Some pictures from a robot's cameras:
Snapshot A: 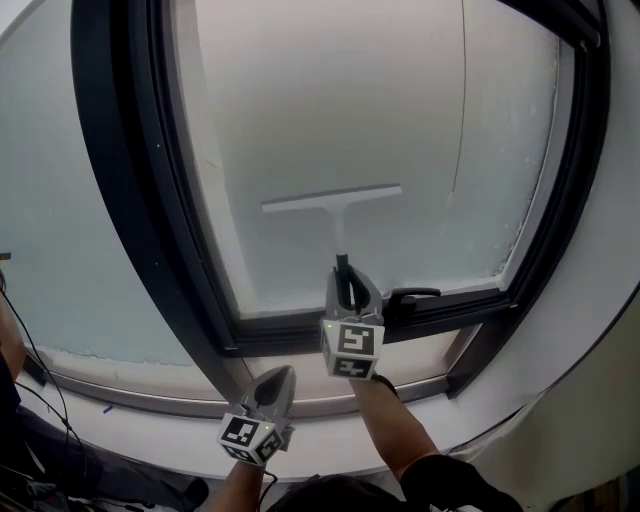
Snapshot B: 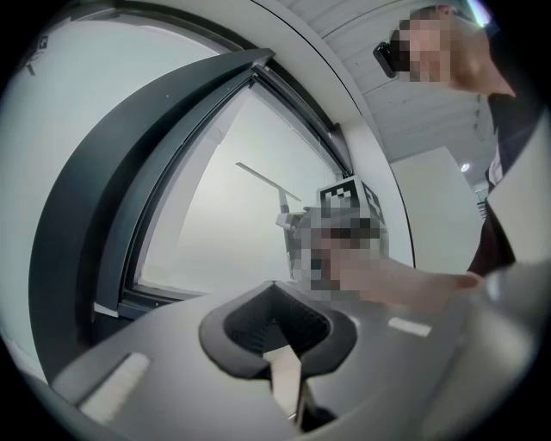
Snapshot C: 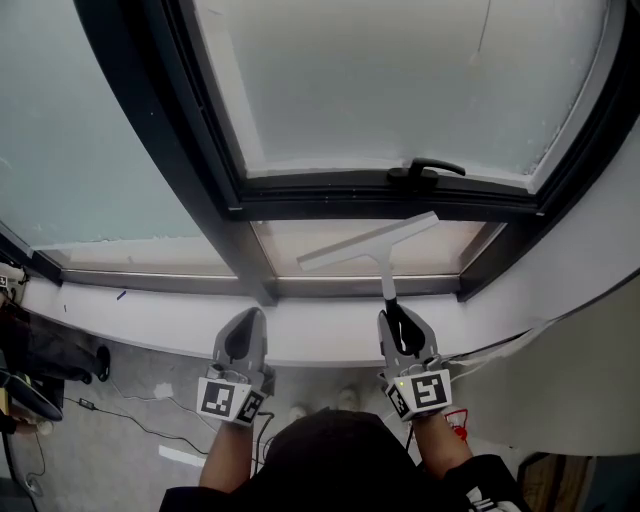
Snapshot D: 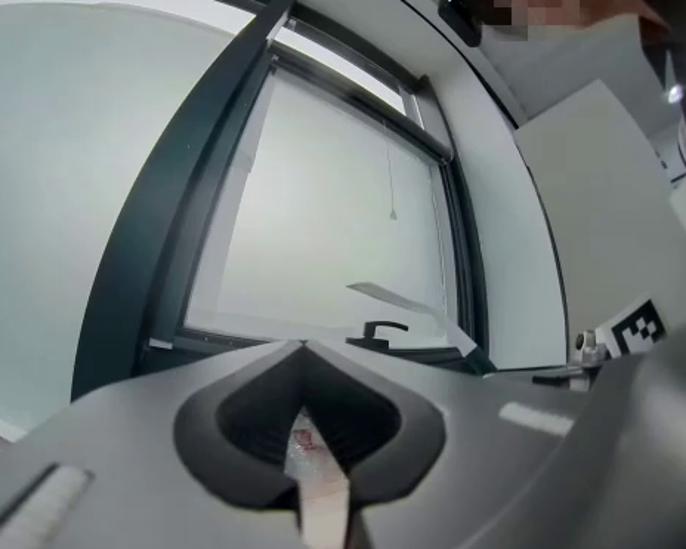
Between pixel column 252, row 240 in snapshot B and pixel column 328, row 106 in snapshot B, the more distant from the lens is pixel column 328, row 106 in snapshot B.
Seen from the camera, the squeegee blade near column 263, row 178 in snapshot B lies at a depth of 369 mm.
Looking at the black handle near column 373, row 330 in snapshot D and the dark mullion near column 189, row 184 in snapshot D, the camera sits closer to the dark mullion.
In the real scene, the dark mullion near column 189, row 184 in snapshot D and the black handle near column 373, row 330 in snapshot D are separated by 469 mm, point to point.
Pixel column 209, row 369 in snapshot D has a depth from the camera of 74 mm.
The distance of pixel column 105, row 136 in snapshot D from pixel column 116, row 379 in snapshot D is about 438 mm.
